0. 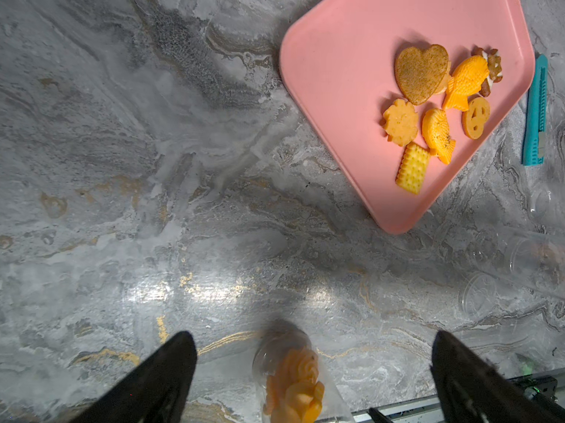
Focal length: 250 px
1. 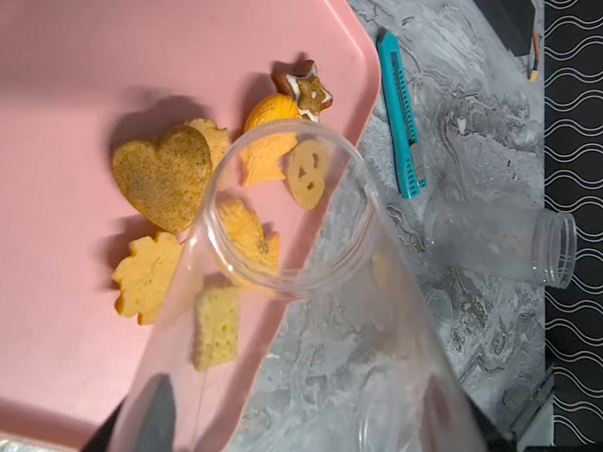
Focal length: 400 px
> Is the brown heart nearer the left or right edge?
left
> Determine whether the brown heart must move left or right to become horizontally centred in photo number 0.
left
